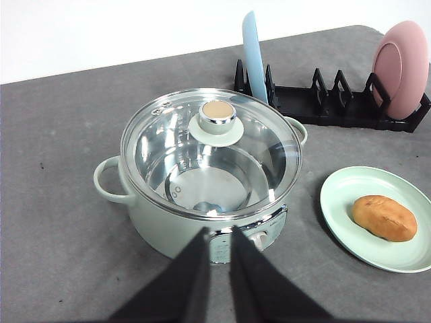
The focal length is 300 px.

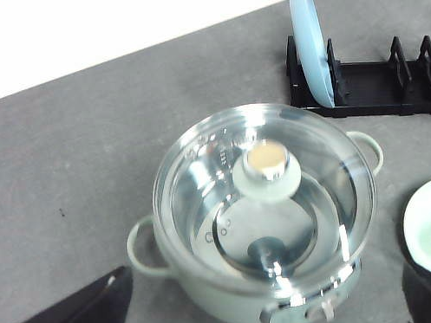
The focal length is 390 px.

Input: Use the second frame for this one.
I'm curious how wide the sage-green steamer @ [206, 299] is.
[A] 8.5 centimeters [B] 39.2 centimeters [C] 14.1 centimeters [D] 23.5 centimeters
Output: D
